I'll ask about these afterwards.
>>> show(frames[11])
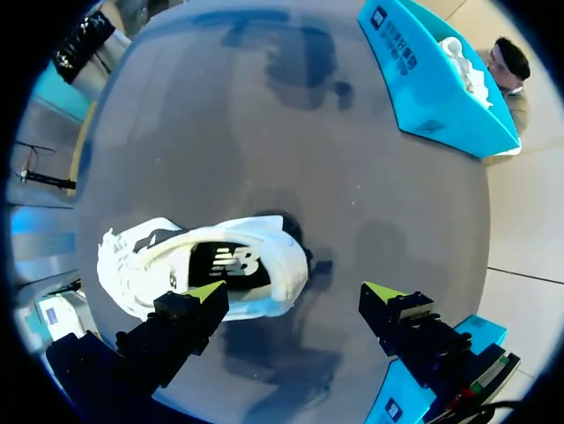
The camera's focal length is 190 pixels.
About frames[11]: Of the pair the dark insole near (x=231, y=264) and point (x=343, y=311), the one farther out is point (x=343, y=311).
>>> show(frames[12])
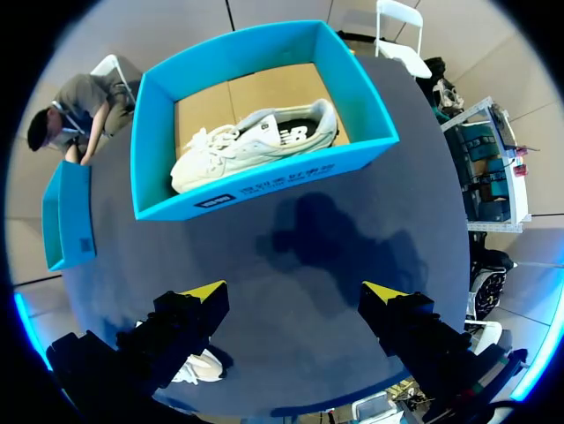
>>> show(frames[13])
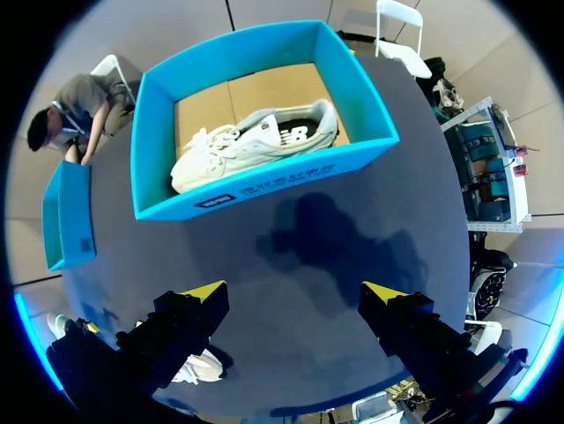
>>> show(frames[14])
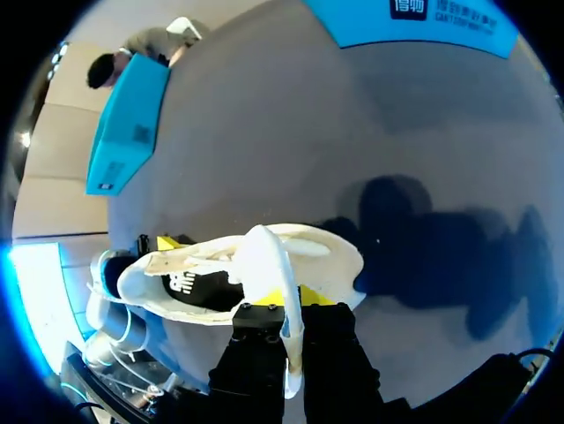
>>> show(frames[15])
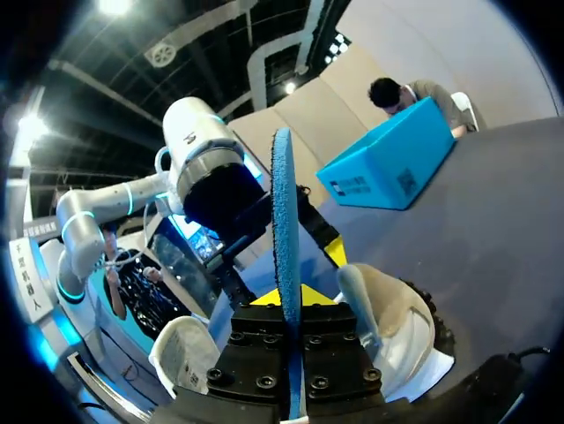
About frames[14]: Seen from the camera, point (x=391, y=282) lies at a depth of 15.7 centimeters.
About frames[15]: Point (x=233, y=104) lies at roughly 445.4 centimeters from the camera.
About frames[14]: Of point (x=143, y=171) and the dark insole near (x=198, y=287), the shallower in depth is the dark insole near (x=198, y=287).
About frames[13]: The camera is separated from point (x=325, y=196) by 33.7 centimeters.
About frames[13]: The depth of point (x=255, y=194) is 29.7 centimeters.
